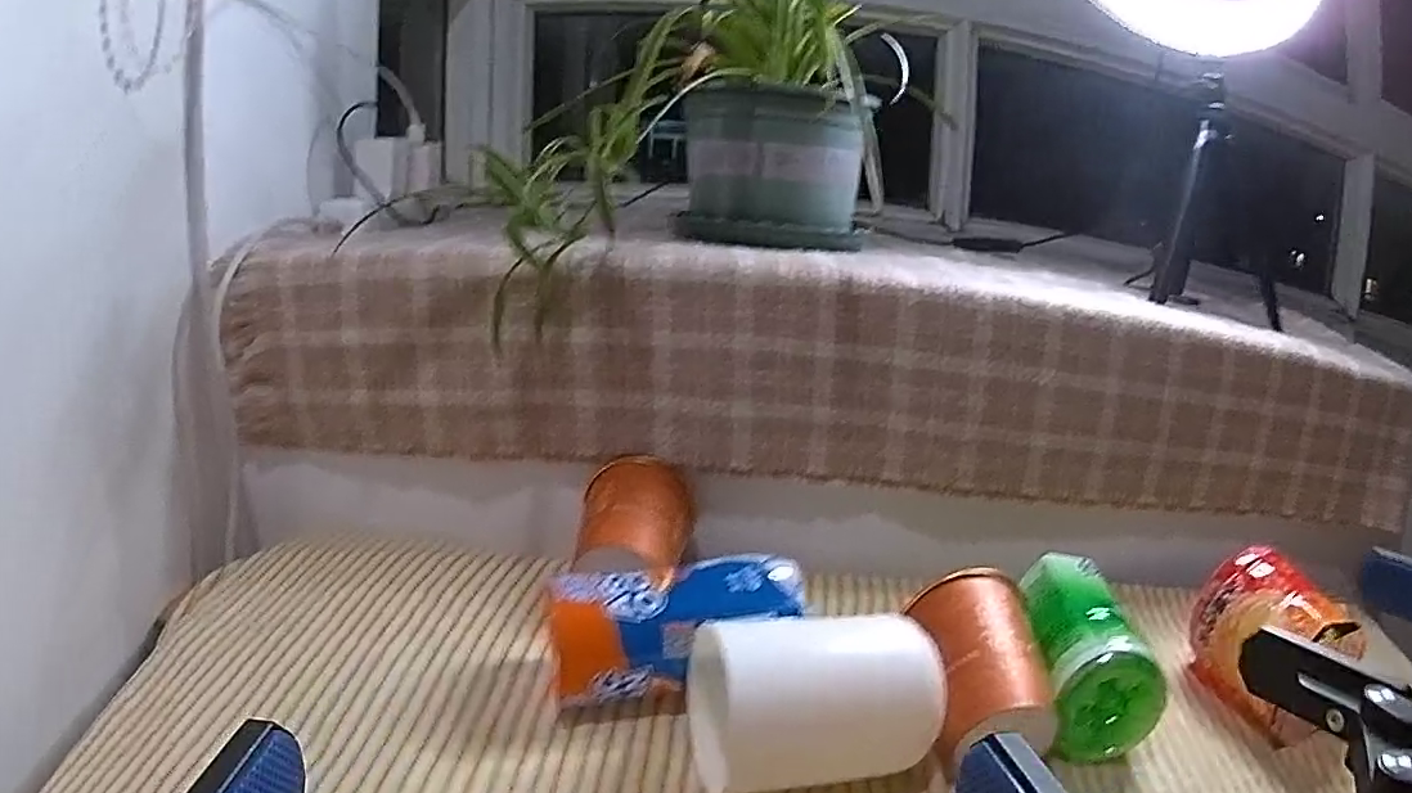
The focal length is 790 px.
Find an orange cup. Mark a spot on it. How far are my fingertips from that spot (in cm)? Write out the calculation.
Where the fingertips would meet: at (620, 715), depth ~ 13.1 cm
Orange cup: at (637, 523), depth ~ 43.6 cm
Forward = object depth - fingertip depth = 43.6 - 13.1 = 30.5 cm
Right of the fingertips ~ 0.8 cm
Down from the fingertips ~ -2.7 cm
Straight-line distance = sqrt(forward**2 + right**2 + down**2) = sqrt(30.5**2 + 0.8**2 + (-2.7)**2) = 30.6 cm
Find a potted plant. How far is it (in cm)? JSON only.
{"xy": [759, 59], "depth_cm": 47.0}
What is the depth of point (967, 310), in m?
0.424
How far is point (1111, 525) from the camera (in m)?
0.466
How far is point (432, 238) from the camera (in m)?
0.497
